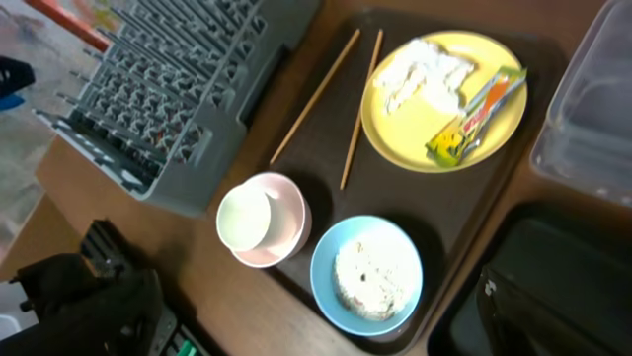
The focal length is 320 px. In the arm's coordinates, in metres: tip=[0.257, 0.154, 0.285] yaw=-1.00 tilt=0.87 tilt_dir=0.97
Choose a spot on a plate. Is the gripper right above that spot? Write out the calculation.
Plate: at (400, 130)
Where the gripper would land: (427, 293)
Error right in the picture ~ -0.011 m
Error up in the picture ~ 0.197 m
Picture right, in the arm's axes = (cos(yaw), sin(yaw)) = (cos(-1.00), sin(-1.00)) = (0.540, -0.841)
Picture up, in the arm's axes = (-sin(yaw), cos(yaw)) = (0.841, 0.540)
Move = error right * picture right + error up * picture up = -0.011 * (0.540, -0.841) + 0.197 * (0.841, 0.540) = (0.160, 0.116) m
Goal = tip + move = (0.257, 0.154) + (0.160, 0.116) = (0.417, 0.270) m
Length of the move = sqrt(0.160**2 + 0.116**2) = 0.198 m
Lined up (within 0.02 m)? 0.198 >= 0.02, so no
